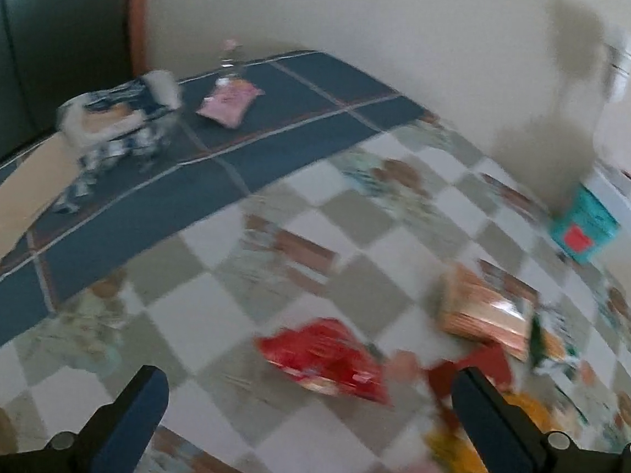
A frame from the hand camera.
how wide is the red snack packet located at <323, 357>, more than 0.022m? Answer yes or no.
Answer: yes
Give an estimate of the overall length of the red snack packet located at <323, 357>. Answer in metres. No need to be exact.
Answer: 0.08
Not the pixel distance, the real one: how far is the pink packet located at <228, 104> from the red snack packet located at <323, 357>? Answer in metres. No need to be exact.
Answer: 0.32
